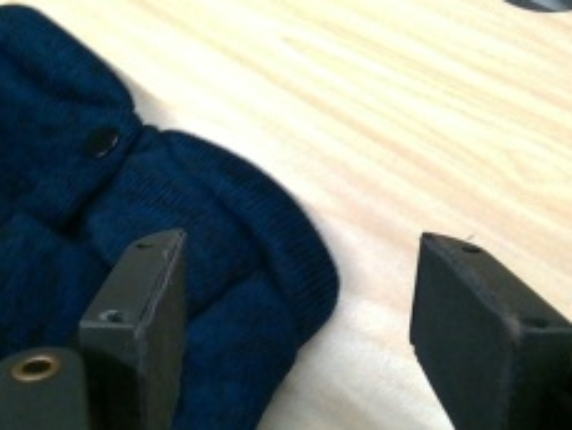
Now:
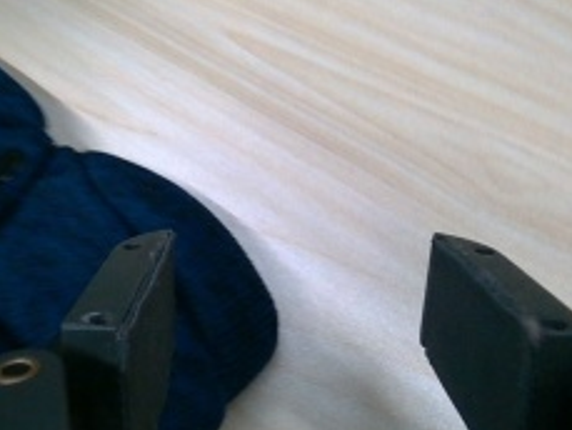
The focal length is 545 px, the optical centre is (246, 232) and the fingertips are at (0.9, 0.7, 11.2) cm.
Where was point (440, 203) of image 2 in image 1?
[473, 190]
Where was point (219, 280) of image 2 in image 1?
[295, 246]
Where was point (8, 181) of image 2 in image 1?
[104, 155]
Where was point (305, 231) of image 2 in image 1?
[355, 209]
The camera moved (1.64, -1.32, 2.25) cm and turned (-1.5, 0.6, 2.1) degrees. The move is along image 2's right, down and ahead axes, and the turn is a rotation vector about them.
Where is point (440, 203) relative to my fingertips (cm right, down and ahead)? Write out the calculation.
Match in image 1: (473, 190)
Lens distortion: small
With the camera's turn undone = (473, 190) rotated by (1.5, -0.6, -2.1) degrees = (465, 168)
Shift in y = 168 − 203 = -35 px
Pixels from centre = 168 − 232 = -64 px
Depth = (focal length × move down − pixels from centre × move ahead) ÷ shift = (545 × (-1.32) − (-64) × 2.25) ÷ (-35) = (-719.4 − (-144)) ÷ (-35) = -575.4 ÷ (-35) = 16.4 cm
Right of the camera = (x − centre x) × depth ÷ focal length = (440 − 246) × 16.4 ÷ 545 = 5.8 cm
Down from the camera = (y − centre y) × depth ÷ focal length = (203 − 232) × 16.4 ÷ 545 = -0.9 cm
From the fingertips = (right, down, depth) − fingertips = (5.8, -0.9, 16.4) − (0.9, 0.7, 11.2) = (4.9, -1.6, 5.2) cm
If I closed now, would that point be between the fingertips? no
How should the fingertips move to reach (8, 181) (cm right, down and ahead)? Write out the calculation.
Match in image 1: (104, 155)
Lens distortion: small
With the camera's turn undone = (104, 155) rotated by (1.5, -0.6, -2.1) degrees = (94, 146)
Shift in x = 94 − 8 = 86 px
Pixels from centre = 94 − 246 = -152 px
Depth = (focal length × move right − pixels from centre × move ahead) ÷ shift = (545 × 1.64 − (-152) × 2.25) ÷ 86 = (893.8 − (-342)) ÷ 86 = 1235.8 ÷ 86 = 14.4 cm
Right of the camera = (x − centre x) × depth ÷ focal length = (8 − 246) × 14.4 ÷ 545 = -6.3 cm
Down from the camera = (y − centre y) × depth ÷ focal length = (181 − 232) × 14.4 ÷ 545 = -1.3 cm
From the fingertips = (right, down, depth) − fingertips = (-6.3, -1.3, 14.4) − (0.9, 0.7, 11.2) = (-7.2, -2.0, 3.2) cm
If I closed now, would that point be between the fingertips? no
